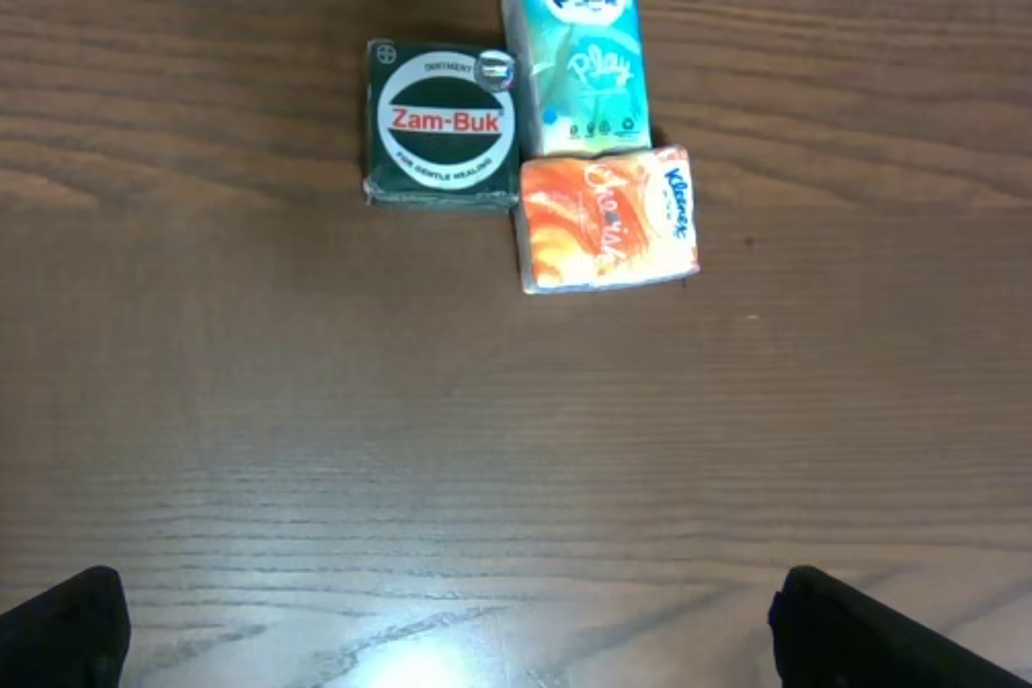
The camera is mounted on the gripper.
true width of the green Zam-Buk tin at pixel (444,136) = 2.3 inches
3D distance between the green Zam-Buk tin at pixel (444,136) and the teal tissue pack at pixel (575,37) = 2.6 inches
